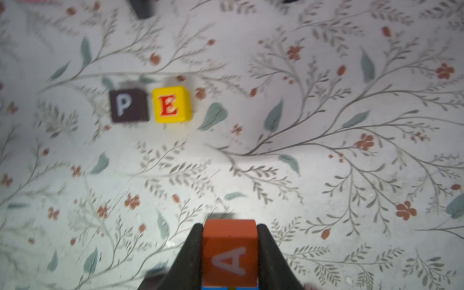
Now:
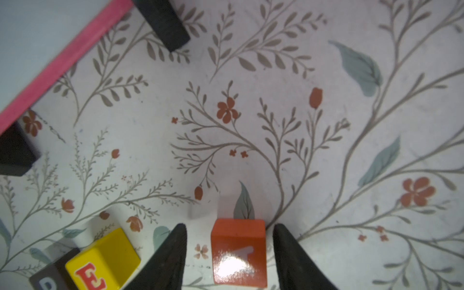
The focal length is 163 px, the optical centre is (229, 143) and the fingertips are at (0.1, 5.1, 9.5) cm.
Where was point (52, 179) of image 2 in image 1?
[153, 35]
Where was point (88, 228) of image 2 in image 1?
[163, 82]
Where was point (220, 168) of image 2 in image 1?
[273, 83]
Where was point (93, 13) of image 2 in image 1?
out of view
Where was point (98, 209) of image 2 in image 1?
[178, 72]
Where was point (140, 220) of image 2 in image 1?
[205, 92]
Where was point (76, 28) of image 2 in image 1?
out of view
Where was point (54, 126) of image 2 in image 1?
[175, 2]
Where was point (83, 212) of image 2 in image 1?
[164, 69]
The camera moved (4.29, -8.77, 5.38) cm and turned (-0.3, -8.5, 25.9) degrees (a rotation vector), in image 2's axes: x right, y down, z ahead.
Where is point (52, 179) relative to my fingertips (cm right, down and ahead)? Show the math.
In image 1: (153, 35)
Lens distortion: small, but non-square pixels can throw off triangulation
Estimated depth ≈ 12.0 cm
Right of the camera ≈ -13.1 cm
Down from the camera ≈ 2.5 cm
From the fingertips = (right, down, depth) - fingertips = (-13.1, 2.5, 12.0) - (0.1, 5.1, 9.5) = (-13.2, -2.6, 2.5) cm
Between the fingers? no
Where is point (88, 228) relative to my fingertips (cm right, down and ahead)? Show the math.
In image 1: (163, 82)
Lens distortion: small, but non-square pixels can throw off triangulation
Estimated depth ≈ 12.0 cm
Right of the camera ≈ -10.4 cm
Down from the camera ≈ 5.9 cm
From the fingertips = (right, down, depth) - fingertips = (-10.4, 5.9, 12.0) - (0.1, 5.1, 9.5) = (-10.5, 0.8, 2.5) cm
Between the fingers? no
